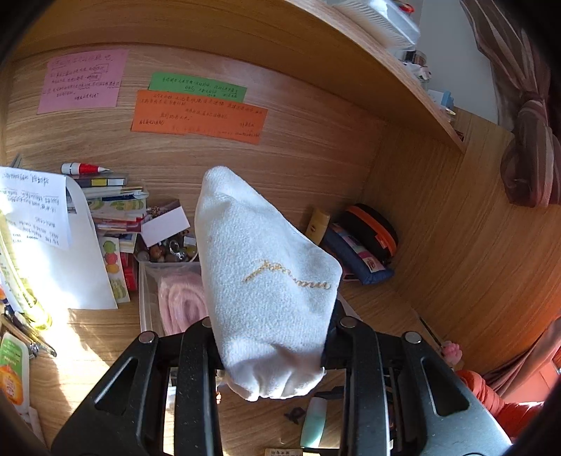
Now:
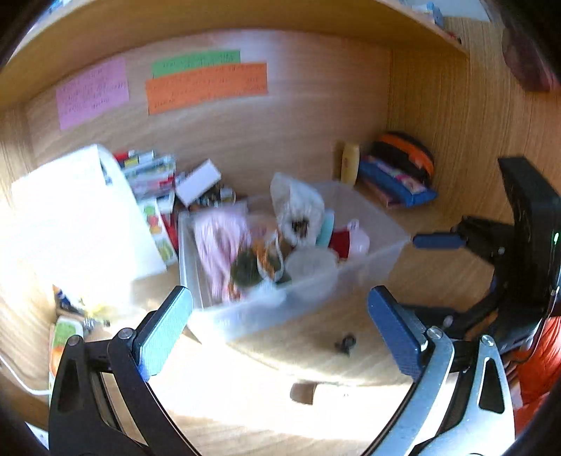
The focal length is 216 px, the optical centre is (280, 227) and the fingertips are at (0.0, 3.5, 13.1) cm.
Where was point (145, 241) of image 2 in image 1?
[99, 277]
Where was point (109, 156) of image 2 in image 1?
[76, 185]
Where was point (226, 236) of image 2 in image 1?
[194, 309]
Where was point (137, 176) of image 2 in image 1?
[103, 203]
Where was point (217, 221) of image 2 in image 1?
[187, 291]
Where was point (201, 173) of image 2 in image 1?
[170, 217]
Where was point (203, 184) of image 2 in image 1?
[169, 230]
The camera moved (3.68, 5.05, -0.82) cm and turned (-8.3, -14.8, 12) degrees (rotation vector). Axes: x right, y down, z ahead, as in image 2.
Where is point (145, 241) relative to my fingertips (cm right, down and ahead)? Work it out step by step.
Match in image 1: (99, 277)
Lens distortion: too large to triangulate
Depth by eye ≈ 26.0 cm
Right of the camera ≈ -18.9 cm
Down from the camera ≈ 2.0 cm
Offset = (right, down, depth) - fingertips = (-18.9, 2.0, 26.0) - (0.0, 3.5, 13.1) = (-18.9, -1.5, 12.9) cm
Is that point where the fingertips would close? no
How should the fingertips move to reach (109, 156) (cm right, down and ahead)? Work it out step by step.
Match in image 1: (76, 185)
Lens distortion: large, but it has little effect on this depth
Corrected for the turn = (76, 185) rotated by (8.3, 14.8, -12) degrees = (153, 194)
Disparity in x = 153 - 109 = 44 px
Pixels from centre = 153 - 280 = -127 px
Depth = (focal length * move right - pixels from centre * move ahead) / disparity = (216 * 3.68 - (-127) * (-0.82)) / 44 = (794.88 - 104.14) / 44 = 690.74 / 44 = 15.7 cm
Right of the camera ≈ -17.1 cm
Down from the camera ≈ -7.0 cm
Offset = (right, down, depth) - fingertips = (-17.1, -7.0, 15.7) - (0.0, 3.5, 13.1) = (-17.1, -10.5, 2.6) cm
Is that point where the fingertips would close? no
